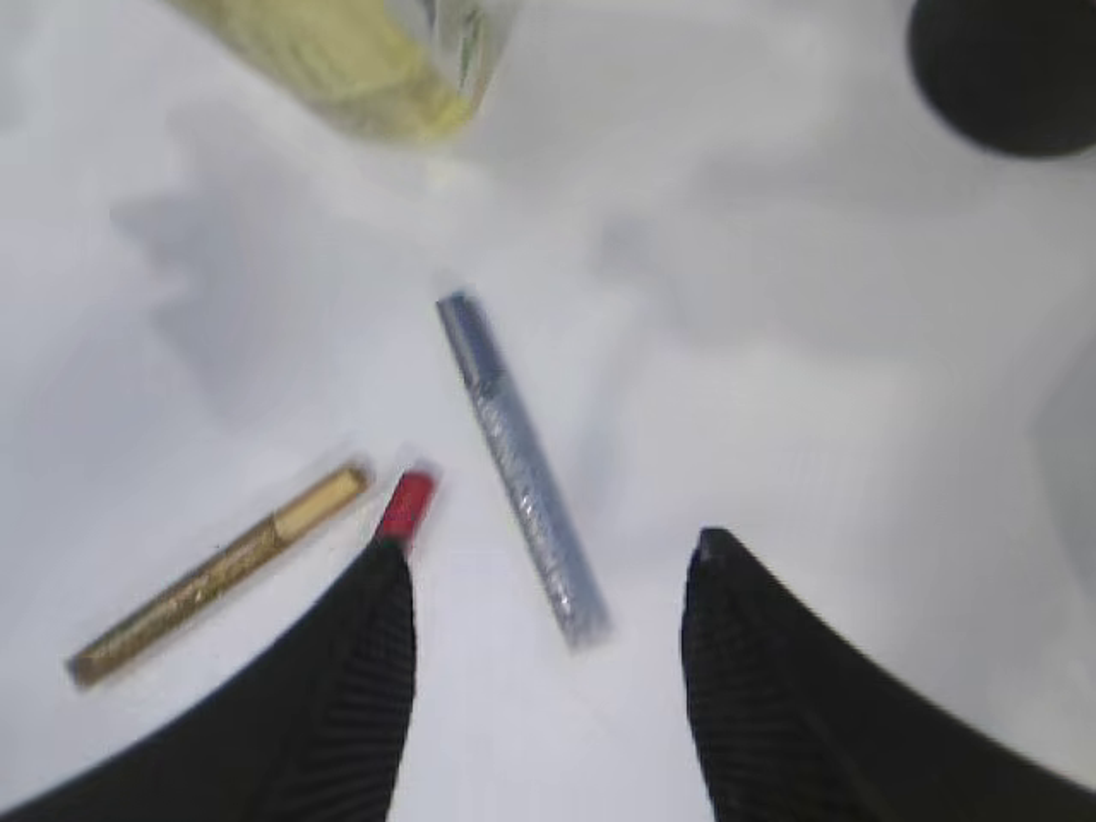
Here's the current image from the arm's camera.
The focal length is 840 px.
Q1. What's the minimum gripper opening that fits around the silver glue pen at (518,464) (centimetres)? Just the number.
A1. 1.7

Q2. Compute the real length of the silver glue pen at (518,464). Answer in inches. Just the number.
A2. 5.1

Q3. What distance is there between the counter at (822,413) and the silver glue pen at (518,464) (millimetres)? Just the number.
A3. 104

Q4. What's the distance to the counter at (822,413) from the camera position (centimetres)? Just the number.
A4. 28.3

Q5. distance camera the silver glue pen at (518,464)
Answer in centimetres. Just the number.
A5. 28.5

